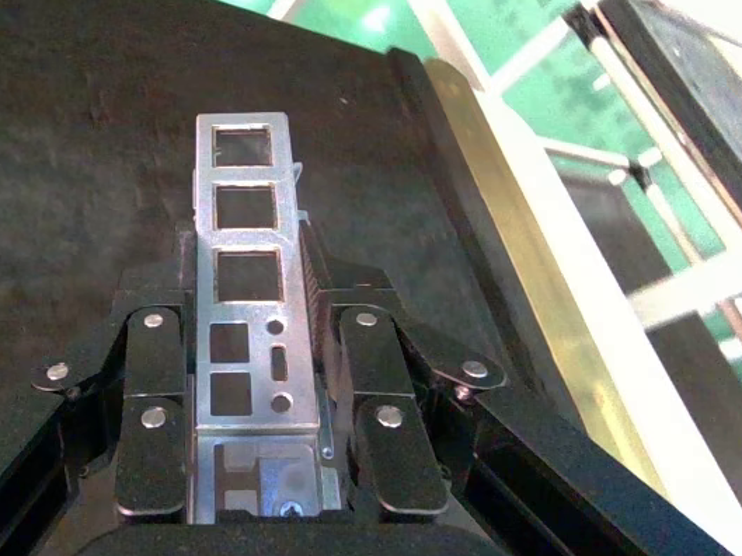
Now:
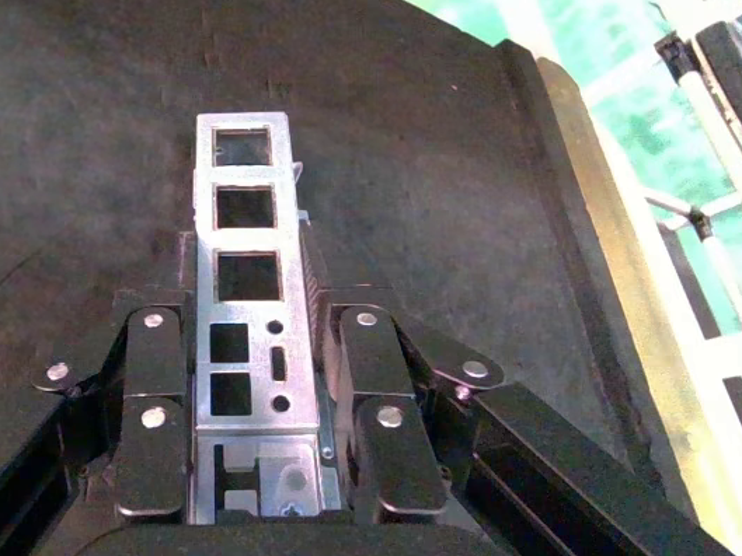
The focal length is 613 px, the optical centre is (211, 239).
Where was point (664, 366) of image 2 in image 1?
[566, 333]
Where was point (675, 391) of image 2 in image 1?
[578, 355]
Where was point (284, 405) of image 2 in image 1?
moved
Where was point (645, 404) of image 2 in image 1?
[549, 372]
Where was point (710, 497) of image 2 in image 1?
[615, 448]
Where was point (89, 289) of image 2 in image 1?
out of view
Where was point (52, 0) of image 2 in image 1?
out of view
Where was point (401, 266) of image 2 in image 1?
hidden
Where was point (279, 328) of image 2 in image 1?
moved
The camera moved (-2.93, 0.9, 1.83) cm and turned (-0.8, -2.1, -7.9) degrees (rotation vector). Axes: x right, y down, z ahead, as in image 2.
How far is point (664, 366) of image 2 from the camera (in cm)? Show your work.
Match in image 1: (566, 333)
Lens distortion: small
Corrected for the turn = (566, 333) rotated by (0.8, 2.1, 7.9) degrees = (579, 377)
Disparity in x = 579 - 664 = -85 px
Pixels from centre = 579 - 211 = 368 px
Depth = (focal length · move right - pixels from centre · move ahead) / disparity = (613 · (-2.93) - 368 · 1.83) / (-85) = (-1796.09 - 673.44) / (-85) = -2469.53 / (-85) = 29.1 cm
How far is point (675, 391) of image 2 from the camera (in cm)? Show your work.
Match in image 1: (578, 355)
Lens distortion: small
Corrected for the turn = (578, 355) rotated by (0.8, 2.1, 7.9) degrees = (588, 400)
Disparity in x = 588 - 675 = -87 px
Pixels from centre = 588 - 211 = 377 px
Depth = (focal length · move right - pixels from centre · move ahead) / disparity = (613 · (-2.93) - 377 · 1.83) / (-87) = (-1796.09 - 689.91) / (-87) = -2486 / (-87) = 28.6 cm
